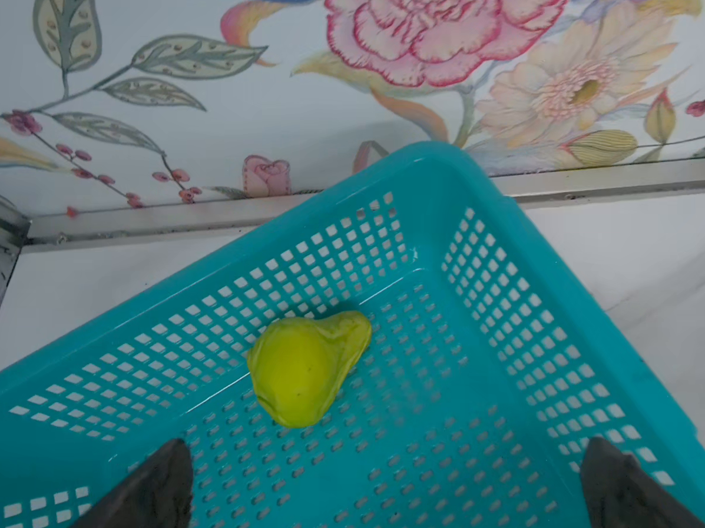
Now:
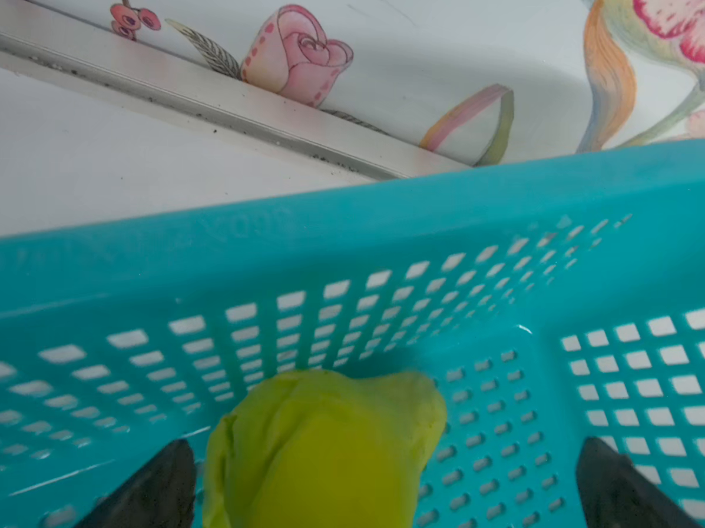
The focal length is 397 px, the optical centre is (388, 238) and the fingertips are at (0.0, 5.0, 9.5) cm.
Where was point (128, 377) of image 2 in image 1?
[188, 340]
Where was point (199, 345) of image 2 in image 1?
[204, 319]
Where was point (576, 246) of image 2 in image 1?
[379, 217]
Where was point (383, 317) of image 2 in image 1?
[301, 282]
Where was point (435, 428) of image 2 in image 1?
[359, 331]
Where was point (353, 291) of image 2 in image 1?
[265, 272]
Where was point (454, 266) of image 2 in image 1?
[306, 248]
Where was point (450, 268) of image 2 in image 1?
[305, 250]
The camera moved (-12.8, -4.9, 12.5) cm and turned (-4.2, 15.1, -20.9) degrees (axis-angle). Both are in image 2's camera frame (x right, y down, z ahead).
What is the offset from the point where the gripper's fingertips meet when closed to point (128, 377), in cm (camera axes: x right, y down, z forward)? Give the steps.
Match in image 1: (188, 340)
Lens distortion: small
Without the rotation = (188, 340) rotated by (4.2, -15.1, 20.9) degrees = (13, 214)
Disparity in y = 214 - 377 = -163 px
Pixels from centre = 214 - 238 = -24 px
Depth = (focal length * move down - pixels from centre * move ahead) / disparity = (397 * (-4.9) - (-24) * 12.5) / (-163) = (-1945.3 - (-300)) / (-163) = -1645.3 / (-163) = 10.1 cm
Right of the camera: about -6.6 cm
Down from the camera: about 3.3 cm
From the fingertips = (right, down, depth) - fingertips = (-6.6, 3.3, 10.1) - (0.0, 5.0, 9.5) = (-6.6, -1.7, 0.6) cm
Between the fingers? no
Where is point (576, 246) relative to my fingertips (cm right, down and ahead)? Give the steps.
Match in image 1: (379, 217)
Lens distortion: small
Without the rotation = (379, 217) rotated by (4.2, -15.1, 20.9) degrees = (287, 165)
Disparity in x = 287 - 576 = -289 px
Pixels from centre = 287 - 388 = -101 px
Depth = (focal length * move right - pixels from centre * move ahead) / disparity = (397 * (-12.8) - (-101) * 12.5) / (-289) = (-5081.6 - (-1262.5)) / (-289) = -3819.1 / (-289) = 13.2 cm
Right of the camera = (x - centre x) * depth / focal length = (576 - 388) * 13.2 / 397 = 6.3 cm
Down from the camera = (y - centre y) * depth / focal length = (246 - 238) * 13.2 / 397 = 0.3 cm
From the fingertips = (right, down, depth) - fingertips = (6.3, 0.3, 13.2) - (0.0, 5.0, 9.5) = (6.3, -4.7, 3.7) cm
Between the fingers? no
